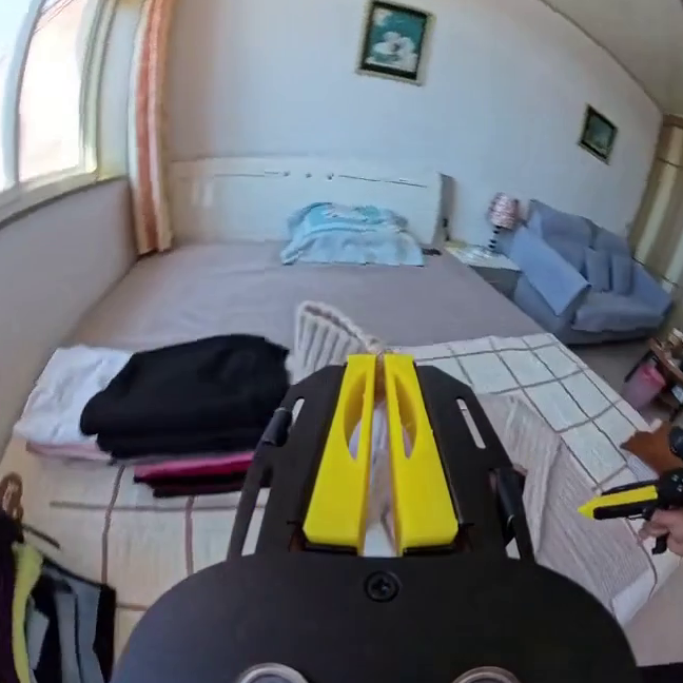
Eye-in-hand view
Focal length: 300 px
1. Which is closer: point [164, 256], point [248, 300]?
point [248, 300]
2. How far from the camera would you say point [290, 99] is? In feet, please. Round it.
5 feet
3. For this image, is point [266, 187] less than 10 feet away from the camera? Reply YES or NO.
YES
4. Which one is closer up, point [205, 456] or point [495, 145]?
point [205, 456]
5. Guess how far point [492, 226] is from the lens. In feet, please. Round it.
6 feet
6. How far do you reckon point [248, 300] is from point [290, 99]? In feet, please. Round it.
4 feet
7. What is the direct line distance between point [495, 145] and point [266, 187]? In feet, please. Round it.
5 feet
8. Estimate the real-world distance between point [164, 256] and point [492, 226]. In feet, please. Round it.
7 feet
